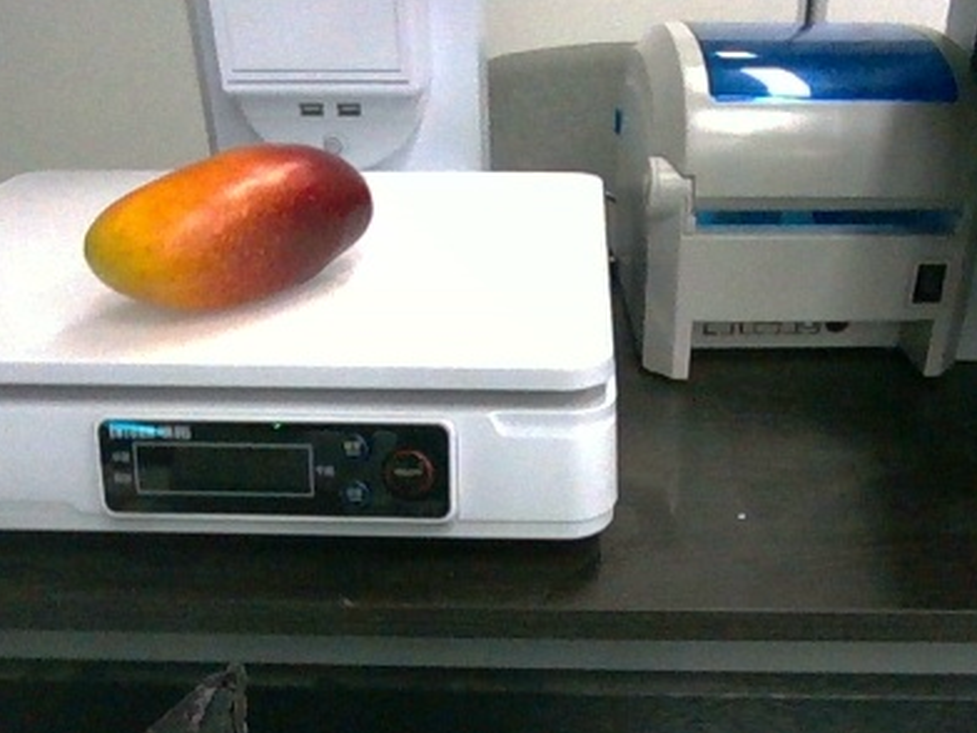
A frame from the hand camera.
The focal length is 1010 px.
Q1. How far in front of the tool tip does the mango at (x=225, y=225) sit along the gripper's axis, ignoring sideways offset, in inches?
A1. Around 11.6 in.

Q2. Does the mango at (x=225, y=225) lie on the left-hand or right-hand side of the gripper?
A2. Left.

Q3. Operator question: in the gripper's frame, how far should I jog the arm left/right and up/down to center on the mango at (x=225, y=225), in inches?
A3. 5.3 in left, then 1.5 in down.

